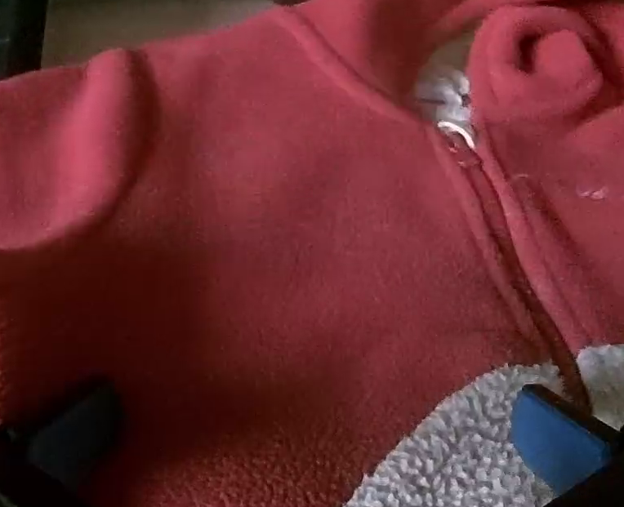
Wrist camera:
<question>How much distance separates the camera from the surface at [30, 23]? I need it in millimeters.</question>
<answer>256 mm.</answer>
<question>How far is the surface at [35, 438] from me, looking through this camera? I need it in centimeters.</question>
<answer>9.6 cm.</answer>
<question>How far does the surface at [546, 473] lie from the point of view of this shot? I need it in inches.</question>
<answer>4.7 in.</answer>
